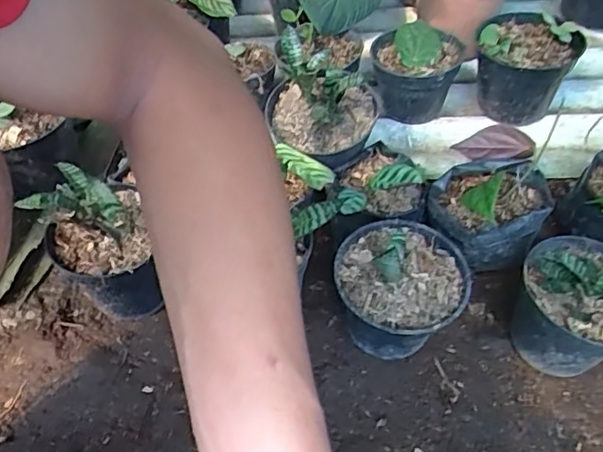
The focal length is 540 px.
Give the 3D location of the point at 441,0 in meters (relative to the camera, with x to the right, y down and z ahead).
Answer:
(0.201, -0.323, 0.768)

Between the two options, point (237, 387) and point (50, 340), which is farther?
point (50, 340)

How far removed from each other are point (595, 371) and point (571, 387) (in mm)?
35

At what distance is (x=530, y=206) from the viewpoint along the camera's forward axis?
1.914ft

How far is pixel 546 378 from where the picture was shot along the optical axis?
0.537 m

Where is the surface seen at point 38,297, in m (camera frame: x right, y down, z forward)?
(-0.303, 0.082, 0.618)

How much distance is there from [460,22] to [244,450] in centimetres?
74.9

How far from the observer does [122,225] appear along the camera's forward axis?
51.6 centimetres

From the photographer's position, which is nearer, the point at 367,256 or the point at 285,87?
the point at 367,256

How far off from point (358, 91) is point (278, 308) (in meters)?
0.452

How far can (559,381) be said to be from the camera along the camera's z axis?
537 millimetres

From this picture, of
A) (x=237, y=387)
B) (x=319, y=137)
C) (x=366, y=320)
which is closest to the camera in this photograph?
(x=237, y=387)

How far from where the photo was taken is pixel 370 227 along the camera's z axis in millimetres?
540

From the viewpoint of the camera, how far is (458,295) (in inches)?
19.54

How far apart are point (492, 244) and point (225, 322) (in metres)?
0.395

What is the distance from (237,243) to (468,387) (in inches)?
15.26

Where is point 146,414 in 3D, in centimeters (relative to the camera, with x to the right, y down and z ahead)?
(-15.4, 18.7, 53.1)

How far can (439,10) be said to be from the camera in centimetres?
78.3

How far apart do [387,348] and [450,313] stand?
0.076m

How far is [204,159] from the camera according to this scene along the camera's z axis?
244 millimetres

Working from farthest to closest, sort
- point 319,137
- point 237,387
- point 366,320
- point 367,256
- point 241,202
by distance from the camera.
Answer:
1. point 319,137
2. point 367,256
3. point 366,320
4. point 241,202
5. point 237,387

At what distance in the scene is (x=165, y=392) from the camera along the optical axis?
54.1cm
